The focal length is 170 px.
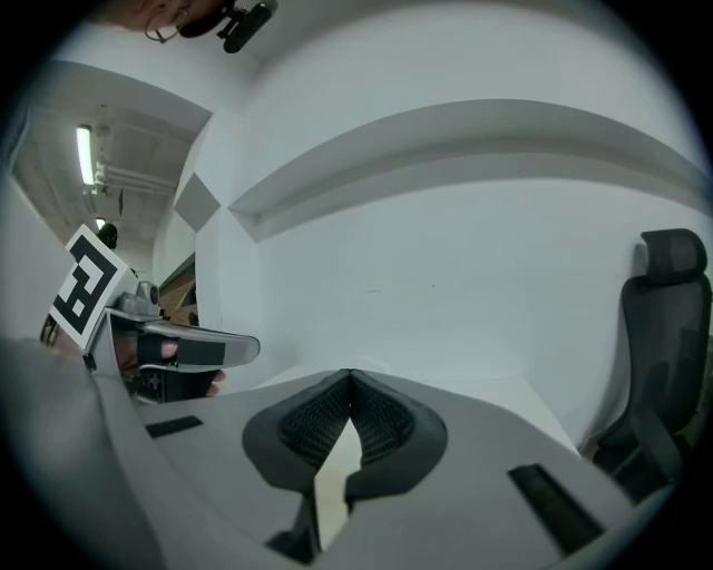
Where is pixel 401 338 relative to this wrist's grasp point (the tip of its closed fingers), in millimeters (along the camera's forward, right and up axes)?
(370, 141, -107)

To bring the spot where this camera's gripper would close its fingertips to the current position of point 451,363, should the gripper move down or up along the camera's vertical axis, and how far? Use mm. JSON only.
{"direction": "down", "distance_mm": 170}

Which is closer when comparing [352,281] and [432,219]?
[432,219]

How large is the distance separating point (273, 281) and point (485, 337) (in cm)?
80.1

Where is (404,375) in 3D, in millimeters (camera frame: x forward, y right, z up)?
(469, 149, -279)

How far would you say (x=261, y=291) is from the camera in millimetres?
742

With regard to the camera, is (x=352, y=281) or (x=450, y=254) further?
(x=352, y=281)

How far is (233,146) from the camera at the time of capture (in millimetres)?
615

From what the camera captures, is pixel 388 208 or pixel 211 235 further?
pixel 211 235

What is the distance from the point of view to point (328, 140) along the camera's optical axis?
0.395 metres

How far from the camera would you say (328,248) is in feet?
1.903

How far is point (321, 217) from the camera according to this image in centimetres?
59.2

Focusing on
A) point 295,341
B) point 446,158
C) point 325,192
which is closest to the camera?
point 446,158

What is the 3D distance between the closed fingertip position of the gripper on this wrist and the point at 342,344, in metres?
0.479

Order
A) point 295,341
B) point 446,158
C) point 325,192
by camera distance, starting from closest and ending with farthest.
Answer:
point 446,158
point 325,192
point 295,341

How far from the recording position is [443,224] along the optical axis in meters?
0.425

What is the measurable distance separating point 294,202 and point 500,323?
0.842 meters

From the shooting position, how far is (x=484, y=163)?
0.364m

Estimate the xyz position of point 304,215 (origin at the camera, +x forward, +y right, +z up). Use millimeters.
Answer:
(626, -205, 277)

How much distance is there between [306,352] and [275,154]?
2.499 ft

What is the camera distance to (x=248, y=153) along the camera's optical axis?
0.566m

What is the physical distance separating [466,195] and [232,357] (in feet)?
1.953

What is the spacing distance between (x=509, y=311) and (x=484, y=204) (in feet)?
0.985

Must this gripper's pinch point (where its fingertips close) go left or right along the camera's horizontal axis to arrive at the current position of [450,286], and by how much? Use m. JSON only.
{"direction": "right", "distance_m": 0.263}

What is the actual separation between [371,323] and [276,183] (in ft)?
2.026

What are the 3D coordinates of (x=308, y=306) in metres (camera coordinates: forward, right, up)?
(0.621, -0.183, -0.083)

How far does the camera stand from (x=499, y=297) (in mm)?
366
